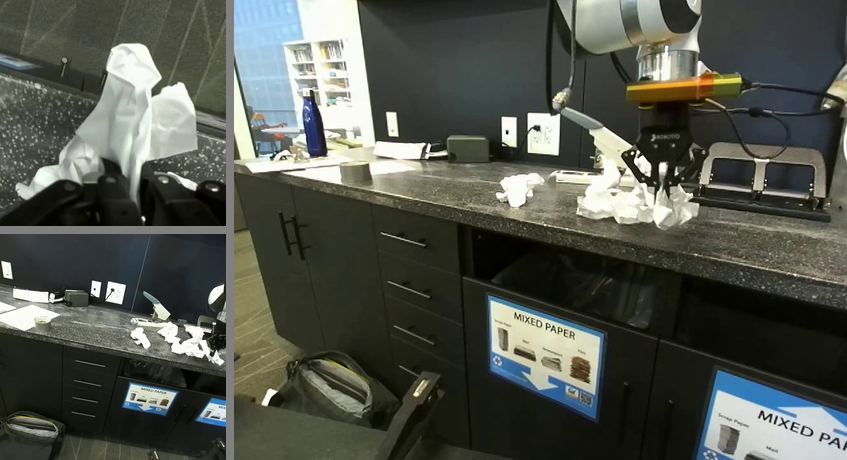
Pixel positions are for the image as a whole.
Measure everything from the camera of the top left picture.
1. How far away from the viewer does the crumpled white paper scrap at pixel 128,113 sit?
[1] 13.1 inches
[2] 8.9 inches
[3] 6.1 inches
3
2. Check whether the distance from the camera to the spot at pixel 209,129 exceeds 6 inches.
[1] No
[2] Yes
2
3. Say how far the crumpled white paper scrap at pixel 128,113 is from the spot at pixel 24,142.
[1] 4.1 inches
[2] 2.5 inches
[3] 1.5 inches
1
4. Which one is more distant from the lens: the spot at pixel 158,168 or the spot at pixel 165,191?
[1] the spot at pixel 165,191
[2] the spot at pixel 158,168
2
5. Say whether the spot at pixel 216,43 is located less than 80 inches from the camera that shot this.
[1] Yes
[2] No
1
